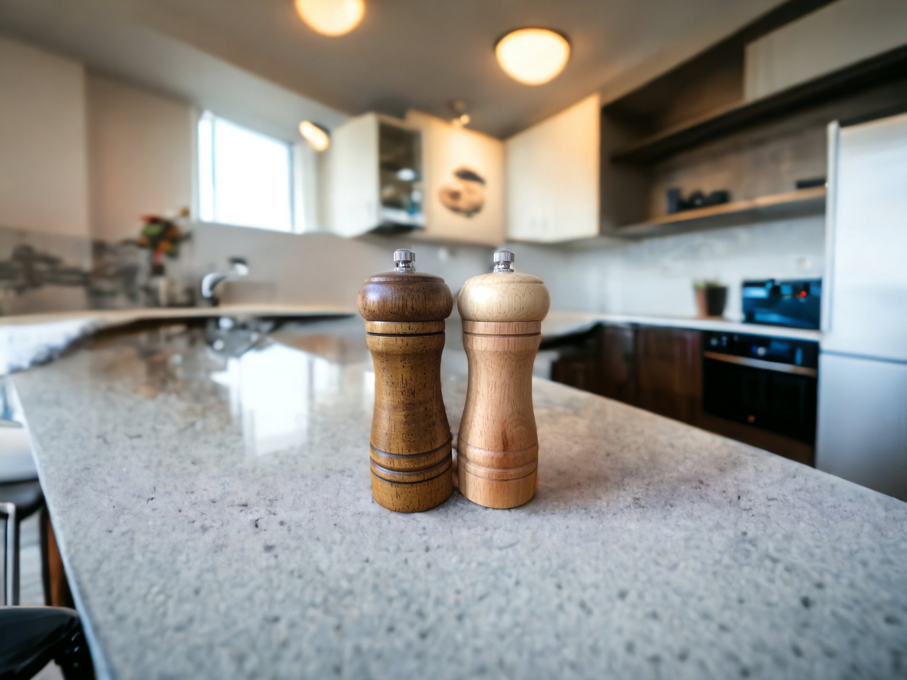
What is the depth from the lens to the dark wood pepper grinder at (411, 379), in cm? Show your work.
Edges: (406, 248), (405, 512)
Physical size across the line of sight ≈ 22.0 cm
Size in pixels = √((406 − 405)² + (512 − 248)²) = 264 px
Focal length ≈ 380 px
Distance from the camera = focal length × physical size / size in pixels = 380 × 22.0 / 264 = 31.7 cm
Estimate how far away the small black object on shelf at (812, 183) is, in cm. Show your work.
Edges: (795, 185), (826, 180)
Physical size across the line of sight ≈ 14.7 cm
Size in pixels = √((826 − 795)² + (185 − 180)²) = 31 px
Distance from the camera = focal length × physical size / size in pixels = 380 × 14.7 / 31 = 180.2 cm
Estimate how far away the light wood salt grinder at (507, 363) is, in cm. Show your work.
Edges: (502, 249), (502, 508)
Physical size across the line of sight ≈ 22.2 cm
Size in pixels = 508 − 249 = 259 px
Distance from the camera = focal length × physical size / size in pixels = 380 × 22.2 / 259 = 32.6 cm
